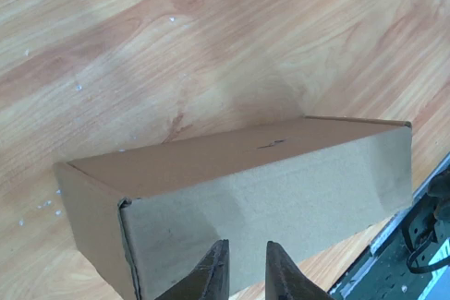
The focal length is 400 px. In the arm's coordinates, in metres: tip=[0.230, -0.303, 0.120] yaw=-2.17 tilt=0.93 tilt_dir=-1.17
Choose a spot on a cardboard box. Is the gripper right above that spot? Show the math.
Cardboard box: at (290, 182)
Going straight down, the gripper lands at: (219, 238)
Offset right in the picture ≈ 0.040 m
Offset up in the picture ≈ 0.021 m
Picture right, in the arm's axes = (cos(yaw), sin(yaw)) = (cos(-2.17), sin(-2.17)) = (-0.564, -0.826)
Picture up, in the arm's axes = (-sin(yaw), cos(yaw)) = (0.826, -0.564)
Move = offset right · picture right + offset up · picture up = 0.040 · (-0.564, -0.826) + 0.021 · (0.826, -0.564) = (-0.005, -0.045) m
Goal = tip + move = (0.230, -0.303) + (-0.005, -0.045) = (0.225, -0.348) m
Distance to move = √((-0.005)² + (-0.045)²) = 0.045 m
Lined up (within 0.02 m)? 0.045 ≥ 0.02, so no
